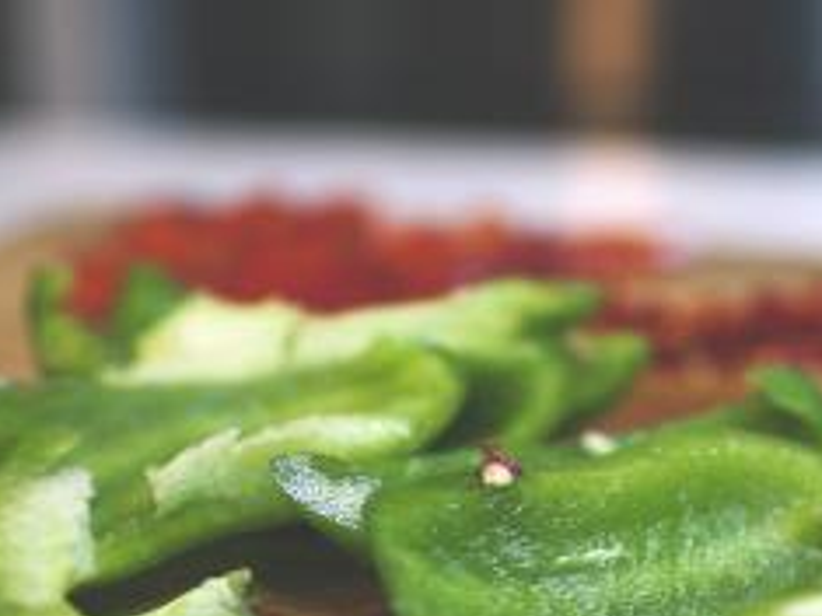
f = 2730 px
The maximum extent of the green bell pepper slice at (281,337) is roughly 12 cm.
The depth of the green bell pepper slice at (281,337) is 51 cm.
